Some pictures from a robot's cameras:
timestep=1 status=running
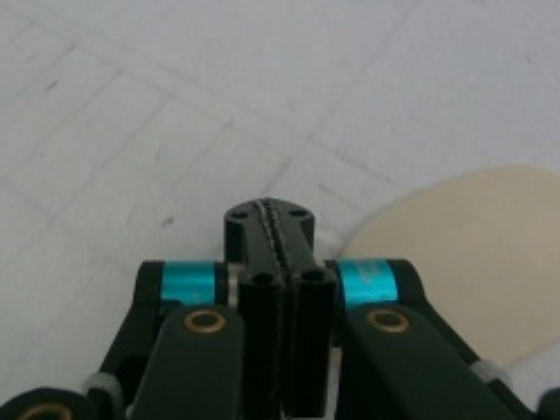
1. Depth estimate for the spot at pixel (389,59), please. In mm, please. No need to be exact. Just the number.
146
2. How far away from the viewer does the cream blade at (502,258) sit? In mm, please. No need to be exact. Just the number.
116
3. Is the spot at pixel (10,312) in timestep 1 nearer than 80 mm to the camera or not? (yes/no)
no
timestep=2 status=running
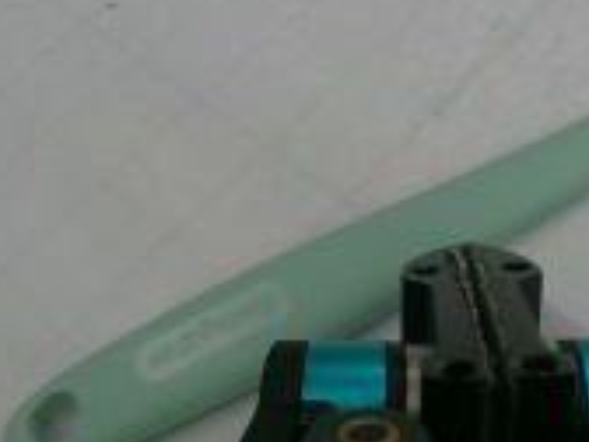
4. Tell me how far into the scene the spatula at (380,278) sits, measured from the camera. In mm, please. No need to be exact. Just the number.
102
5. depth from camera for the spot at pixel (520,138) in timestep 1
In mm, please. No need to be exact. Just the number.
133
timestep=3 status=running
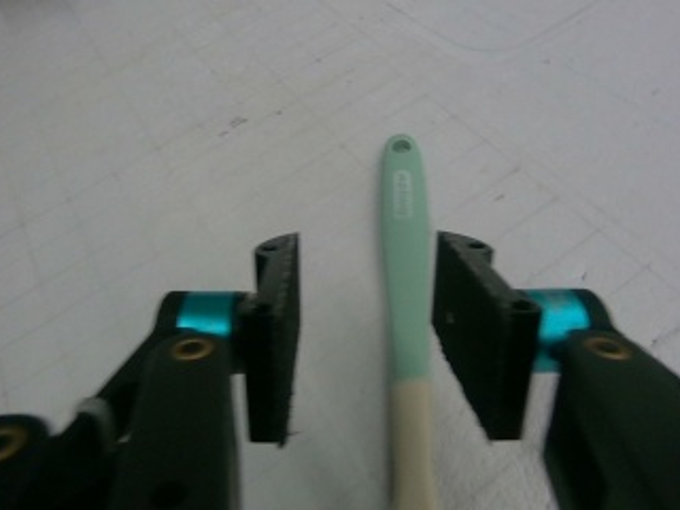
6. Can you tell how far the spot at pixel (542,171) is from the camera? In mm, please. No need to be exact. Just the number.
187
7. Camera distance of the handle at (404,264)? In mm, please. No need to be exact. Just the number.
171
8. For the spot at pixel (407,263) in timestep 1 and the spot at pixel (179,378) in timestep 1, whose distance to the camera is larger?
spot at pixel (407,263) in timestep 1
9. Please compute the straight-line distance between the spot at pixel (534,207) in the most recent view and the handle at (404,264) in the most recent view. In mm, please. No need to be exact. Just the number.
55
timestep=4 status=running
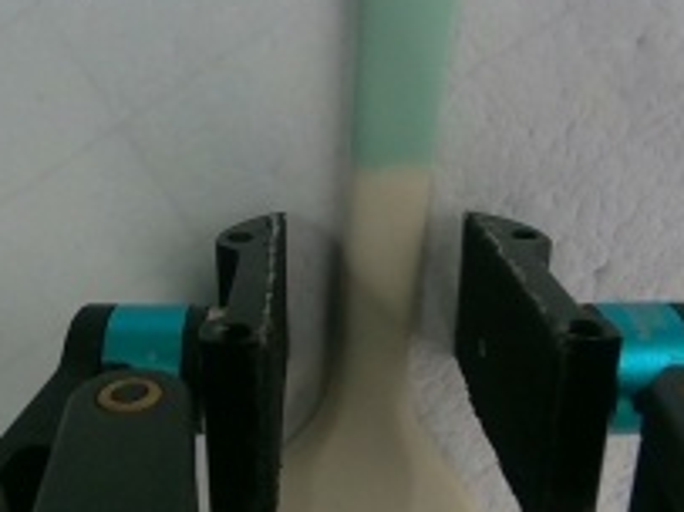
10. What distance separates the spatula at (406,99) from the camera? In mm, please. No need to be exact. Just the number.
101
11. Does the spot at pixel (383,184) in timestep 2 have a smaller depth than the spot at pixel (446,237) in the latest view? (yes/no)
no
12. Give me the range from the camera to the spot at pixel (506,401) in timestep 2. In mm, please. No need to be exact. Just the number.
71
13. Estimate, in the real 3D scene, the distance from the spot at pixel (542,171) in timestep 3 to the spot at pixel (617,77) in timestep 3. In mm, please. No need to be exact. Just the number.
65
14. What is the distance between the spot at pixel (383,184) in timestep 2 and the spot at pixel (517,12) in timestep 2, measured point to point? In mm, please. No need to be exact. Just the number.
45
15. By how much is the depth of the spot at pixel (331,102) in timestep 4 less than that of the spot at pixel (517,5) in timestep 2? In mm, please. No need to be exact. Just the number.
45
